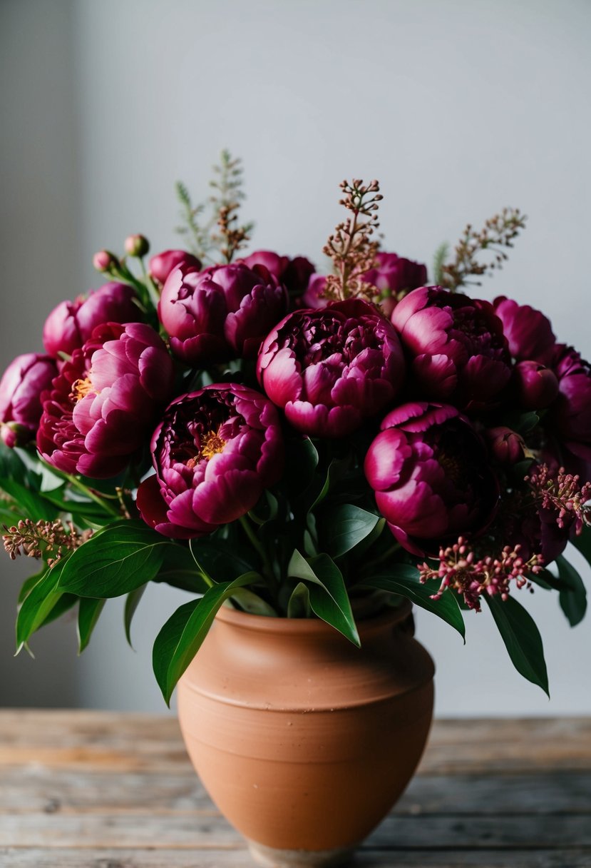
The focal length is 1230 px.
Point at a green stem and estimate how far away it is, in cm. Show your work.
Pixel: (259, 549)
Edges: (242, 515), (276, 589)
Span in pixels = sqrt((276 - 242)^2 + (589 - 515)^2) = 81 px
Real span ≈ 5.7 cm
Distance = focal length * real span / span in pixels = 1230 * 5.7 / 81 = 86.6 cm
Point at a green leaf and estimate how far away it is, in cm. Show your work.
Pixel: (189, 632)
Edges: (157, 680), (247, 573)
Span in pixels = sqrt((247 - 157)^2 + (680 - 573)^2) = 140 px
Real span ≈ 9.3 cm
Distance = focal length * real span / span in pixels = 1230 * 9.3 / 140 = 81.7 cm
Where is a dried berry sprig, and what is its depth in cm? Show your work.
Pixel: (353, 242)
Edges: (344, 298), (362, 181)
Span in pixels = sqrt((362 - 344)^2 + (298 - 181)^2) = 118 px
Real span ≈ 8.2 cm
Distance = focal length * real span / span in pixels = 1230 * 8.2 / 118 = 85.5 cm
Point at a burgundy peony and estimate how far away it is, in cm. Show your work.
Pixel: (105, 401)
Edges: (61, 469), (152, 328)
Span in pixels = sqrt((152 - 61)^2 + (469 - 328)^2) = 168 px
Real span ≈ 10.8 cm
Distance = focal length * real span / span in pixels = 1230 * 10.8 / 168 = 79.1 cm
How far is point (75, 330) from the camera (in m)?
0.869
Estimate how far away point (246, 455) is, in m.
0.756
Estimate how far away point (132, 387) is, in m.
0.780
